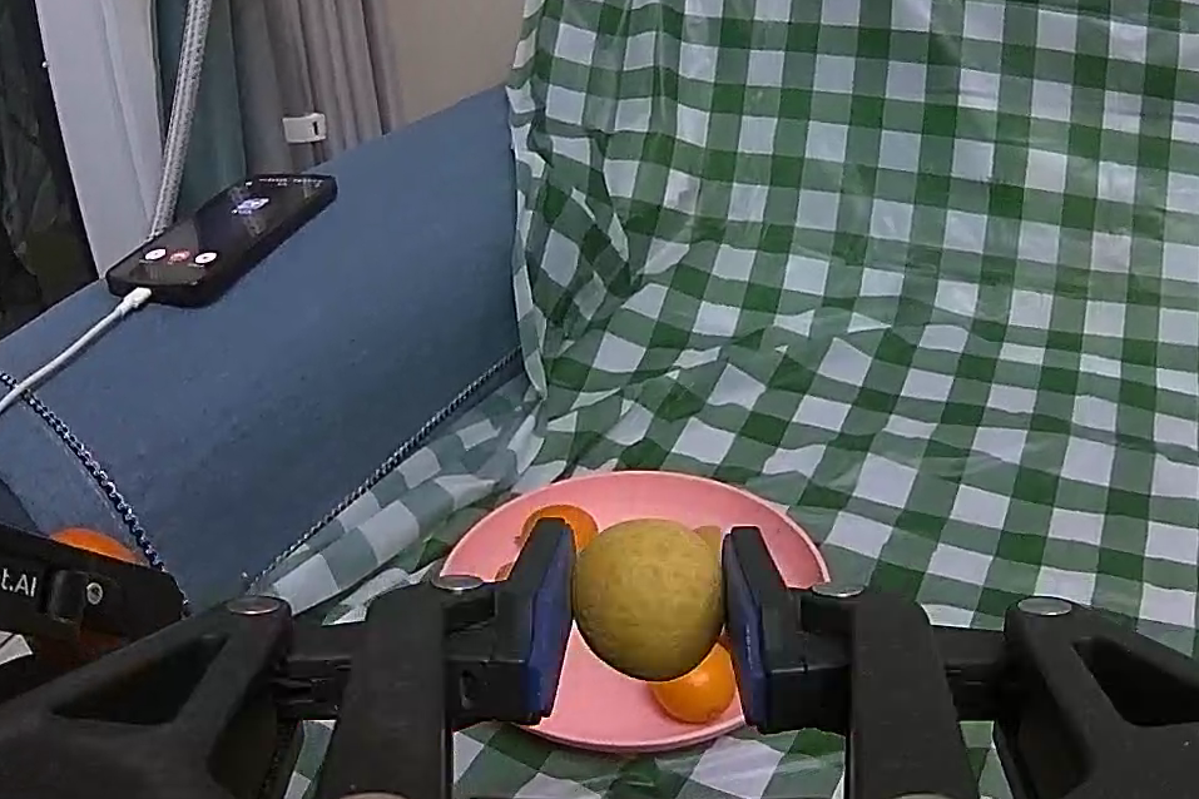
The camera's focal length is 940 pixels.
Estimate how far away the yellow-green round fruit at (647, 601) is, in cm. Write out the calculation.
True size: about 2.3 cm
Endpoints: (647, 519), (647, 680)
Size in the image = 680 - 519 = 161 px
Distance from the camera = focal length * true size / size in the image = 940 * 2.3 / 161 = 13.4 cm
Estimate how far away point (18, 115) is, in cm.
164.5
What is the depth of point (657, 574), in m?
0.128
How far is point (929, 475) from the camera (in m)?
0.559
